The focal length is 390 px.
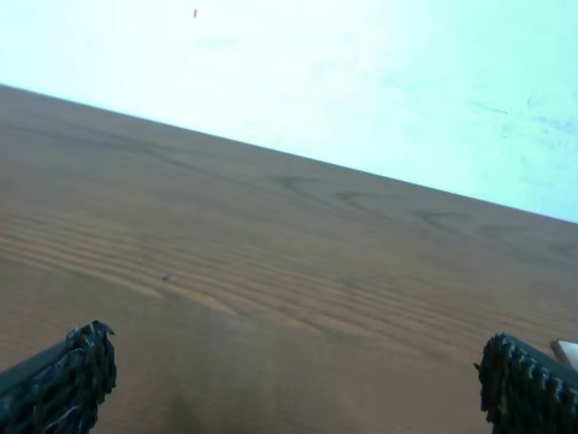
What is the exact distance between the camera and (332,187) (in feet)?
1.79

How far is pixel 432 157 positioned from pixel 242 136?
0.964 feet

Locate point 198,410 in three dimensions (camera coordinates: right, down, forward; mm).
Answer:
(-58, 124, 251)

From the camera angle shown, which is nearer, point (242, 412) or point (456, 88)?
point (242, 412)

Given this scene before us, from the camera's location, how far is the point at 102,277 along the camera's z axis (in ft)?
1.08

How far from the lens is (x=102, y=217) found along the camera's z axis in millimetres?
393

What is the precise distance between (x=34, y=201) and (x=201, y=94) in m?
0.28

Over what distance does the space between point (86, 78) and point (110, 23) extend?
9.5 cm

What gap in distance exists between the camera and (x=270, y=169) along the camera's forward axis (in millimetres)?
550

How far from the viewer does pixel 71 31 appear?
0.55m

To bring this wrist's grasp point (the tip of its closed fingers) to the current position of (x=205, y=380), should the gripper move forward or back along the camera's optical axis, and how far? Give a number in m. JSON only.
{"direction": "forward", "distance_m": 0.174}

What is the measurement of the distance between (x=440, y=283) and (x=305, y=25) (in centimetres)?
36.5

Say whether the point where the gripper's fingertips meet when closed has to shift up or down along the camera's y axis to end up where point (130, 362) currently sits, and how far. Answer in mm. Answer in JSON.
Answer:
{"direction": "down", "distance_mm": 66}

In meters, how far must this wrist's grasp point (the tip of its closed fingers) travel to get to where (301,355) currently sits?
0.22

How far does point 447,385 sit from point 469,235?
0.26m

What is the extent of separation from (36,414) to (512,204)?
686 mm

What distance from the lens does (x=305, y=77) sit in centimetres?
54.8

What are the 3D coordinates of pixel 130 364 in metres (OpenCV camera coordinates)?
(-0.108, 0.101, 0.268)

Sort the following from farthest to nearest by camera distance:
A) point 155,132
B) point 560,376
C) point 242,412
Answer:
point 155,132
point 242,412
point 560,376

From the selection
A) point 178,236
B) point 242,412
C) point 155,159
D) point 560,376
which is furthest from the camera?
point 155,159

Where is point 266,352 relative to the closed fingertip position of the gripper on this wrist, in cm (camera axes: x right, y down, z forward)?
(-1.8, 6.9, 20.2)

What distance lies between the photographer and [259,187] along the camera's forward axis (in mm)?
505

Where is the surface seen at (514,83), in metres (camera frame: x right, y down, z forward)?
(0.309, -0.182, 0.524)

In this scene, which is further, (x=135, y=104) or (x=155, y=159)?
(x=135, y=104)

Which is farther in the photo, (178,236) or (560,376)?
(178,236)

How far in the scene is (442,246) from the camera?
471mm

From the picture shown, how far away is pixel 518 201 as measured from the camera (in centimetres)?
62.0
